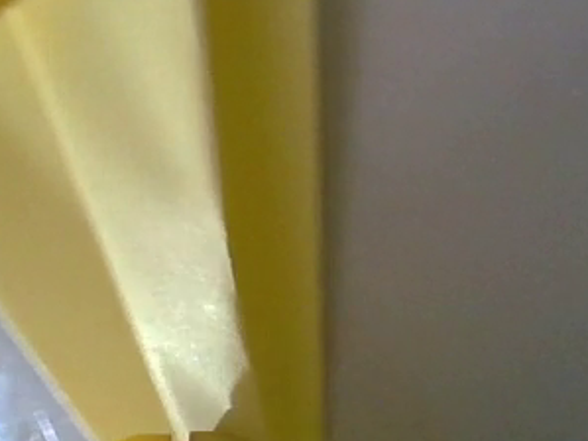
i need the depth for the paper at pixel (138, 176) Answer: Depth: 8.6 cm.
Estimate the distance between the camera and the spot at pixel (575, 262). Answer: Close to 7.1 cm.
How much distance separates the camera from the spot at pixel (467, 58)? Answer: 6.8 cm from the camera.
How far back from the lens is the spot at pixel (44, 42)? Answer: It's 8.8 cm away.
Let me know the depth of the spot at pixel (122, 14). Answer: 7.9 cm, roughly.
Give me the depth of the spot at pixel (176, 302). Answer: Around 9.1 cm.
